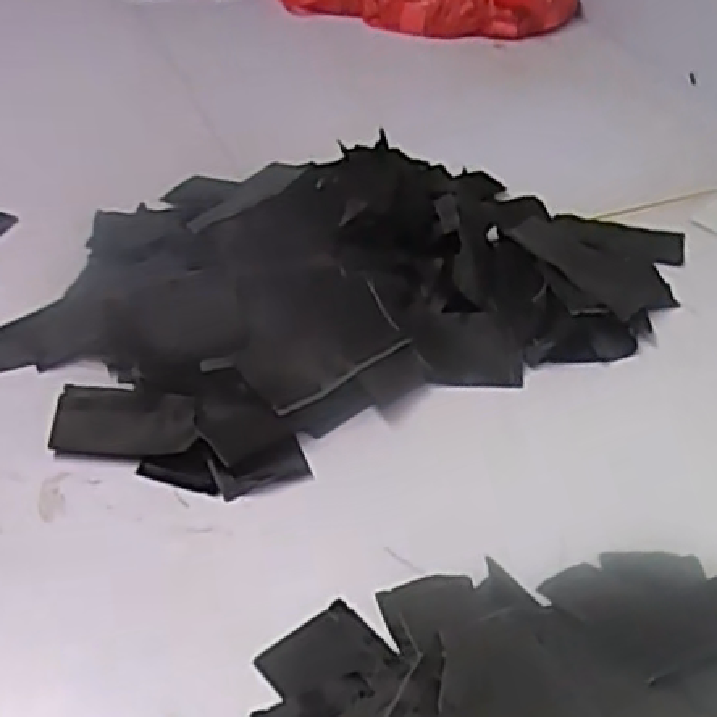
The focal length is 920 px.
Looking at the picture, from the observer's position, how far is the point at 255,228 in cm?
70.3

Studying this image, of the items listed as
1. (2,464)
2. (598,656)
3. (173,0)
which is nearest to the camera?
(598,656)

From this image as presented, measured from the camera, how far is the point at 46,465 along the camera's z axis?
1.918 ft

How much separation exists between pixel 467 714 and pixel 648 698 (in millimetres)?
83

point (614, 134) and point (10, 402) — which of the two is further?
point (614, 134)

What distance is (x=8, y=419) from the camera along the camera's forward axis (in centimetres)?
62.1

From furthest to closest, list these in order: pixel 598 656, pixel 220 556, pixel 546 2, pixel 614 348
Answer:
1. pixel 546 2
2. pixel 614 348
3. pixel 220 556
4. pixel 598 656

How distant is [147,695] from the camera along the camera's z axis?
0.465m

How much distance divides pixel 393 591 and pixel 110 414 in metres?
0.212

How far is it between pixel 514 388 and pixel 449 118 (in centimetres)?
76.5

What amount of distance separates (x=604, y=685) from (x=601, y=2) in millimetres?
1038

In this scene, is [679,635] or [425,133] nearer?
[679,635]

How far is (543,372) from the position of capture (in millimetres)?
650

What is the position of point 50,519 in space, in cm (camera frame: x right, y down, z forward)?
(-17.7, 9.2, 55.7)

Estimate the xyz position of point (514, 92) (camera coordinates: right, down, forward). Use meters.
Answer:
(0.225, -0.384, 1.288)

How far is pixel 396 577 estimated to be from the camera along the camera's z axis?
0.509 m

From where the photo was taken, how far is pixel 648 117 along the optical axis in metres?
1.213

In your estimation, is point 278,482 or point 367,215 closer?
point 278,482

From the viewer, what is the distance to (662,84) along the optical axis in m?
1.205

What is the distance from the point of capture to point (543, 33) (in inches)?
48.40

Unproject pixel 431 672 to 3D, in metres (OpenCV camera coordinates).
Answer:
(0.036, 0.150, 0.453)

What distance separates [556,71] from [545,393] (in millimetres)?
771

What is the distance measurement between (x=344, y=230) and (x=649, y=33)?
0.750 metres
